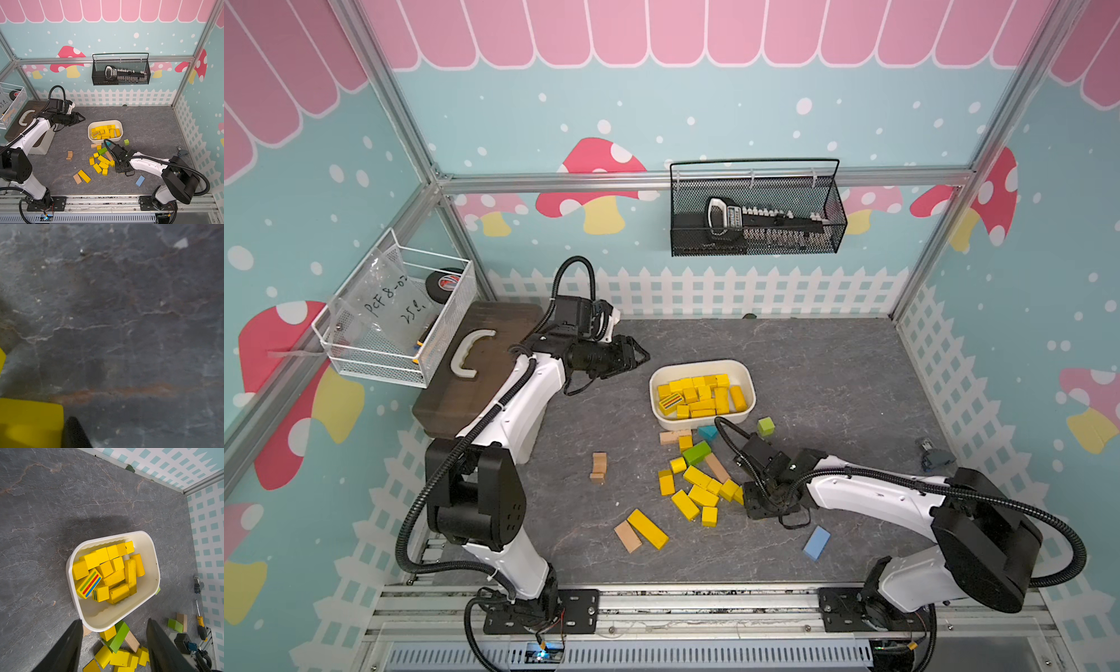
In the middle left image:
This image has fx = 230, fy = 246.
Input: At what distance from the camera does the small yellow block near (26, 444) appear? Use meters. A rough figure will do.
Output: 0.09m.
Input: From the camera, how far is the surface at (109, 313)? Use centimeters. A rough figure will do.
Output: 10cm.
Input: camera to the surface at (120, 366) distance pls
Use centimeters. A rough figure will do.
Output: 11cm.
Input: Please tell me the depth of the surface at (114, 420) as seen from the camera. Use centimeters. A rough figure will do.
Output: 12cm.
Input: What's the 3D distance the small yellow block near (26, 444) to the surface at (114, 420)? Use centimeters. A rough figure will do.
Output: 4cm.
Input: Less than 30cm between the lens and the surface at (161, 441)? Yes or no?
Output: Yes.
